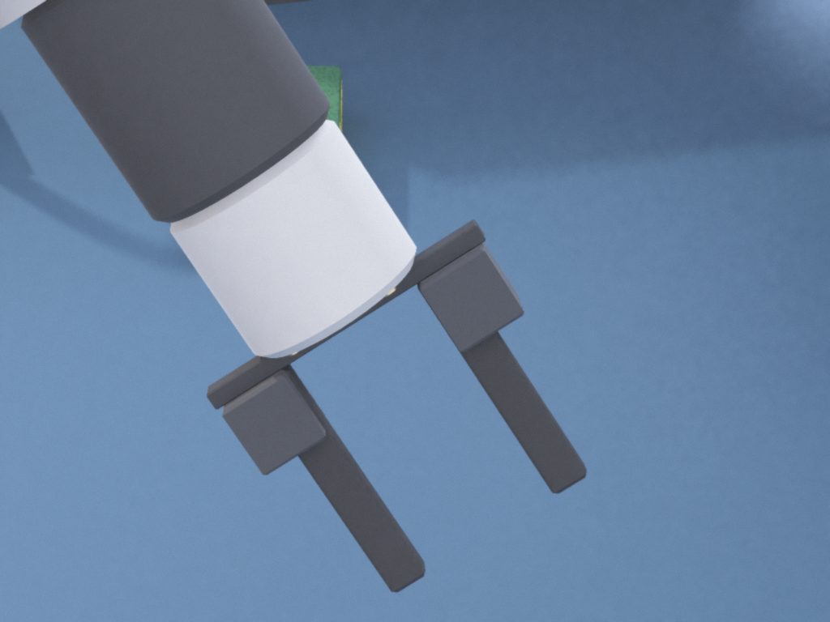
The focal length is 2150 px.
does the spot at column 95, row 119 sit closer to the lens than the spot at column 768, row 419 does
Yes.
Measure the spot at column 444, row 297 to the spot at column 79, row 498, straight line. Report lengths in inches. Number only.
12.8
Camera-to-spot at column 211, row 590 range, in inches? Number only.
35.0
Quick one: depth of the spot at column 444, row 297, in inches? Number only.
25.7
